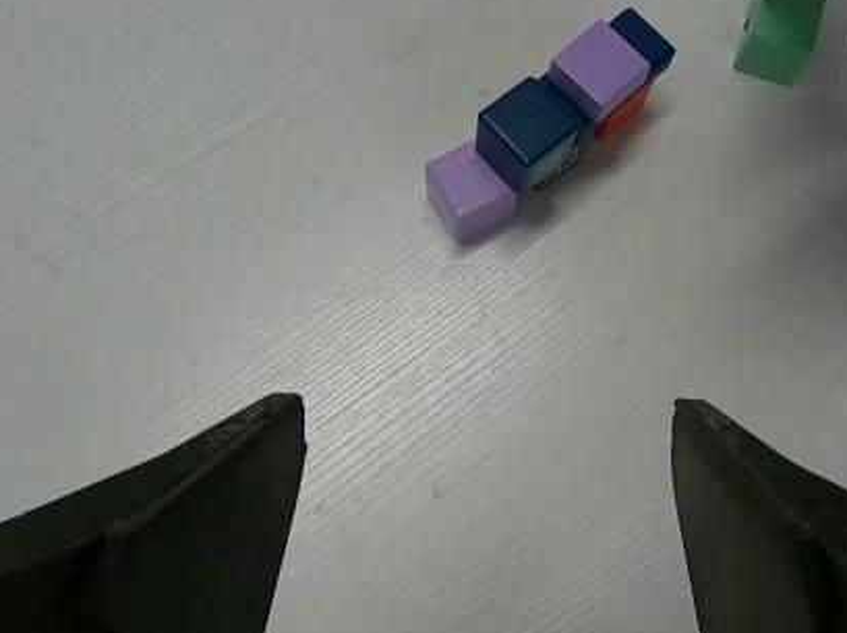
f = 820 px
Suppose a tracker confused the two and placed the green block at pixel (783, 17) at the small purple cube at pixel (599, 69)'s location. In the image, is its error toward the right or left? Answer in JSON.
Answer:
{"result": "left"}
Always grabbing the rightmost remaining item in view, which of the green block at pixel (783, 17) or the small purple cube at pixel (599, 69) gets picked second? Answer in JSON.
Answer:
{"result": "the small purple cube"}
